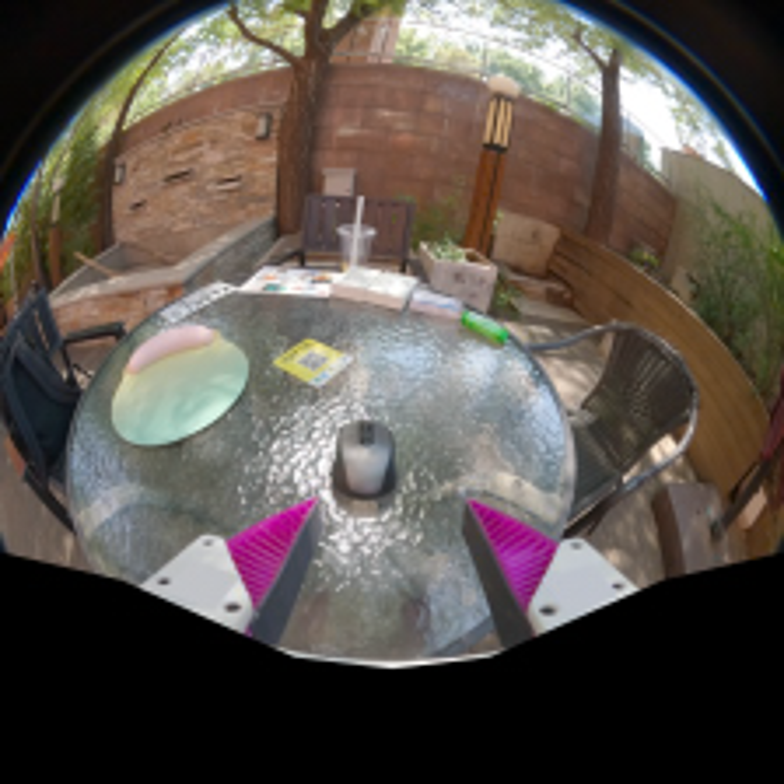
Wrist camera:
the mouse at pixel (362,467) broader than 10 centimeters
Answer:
no
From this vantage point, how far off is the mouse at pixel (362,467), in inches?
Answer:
10.7 inches
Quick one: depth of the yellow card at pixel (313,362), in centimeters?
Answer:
42.5 centimeters
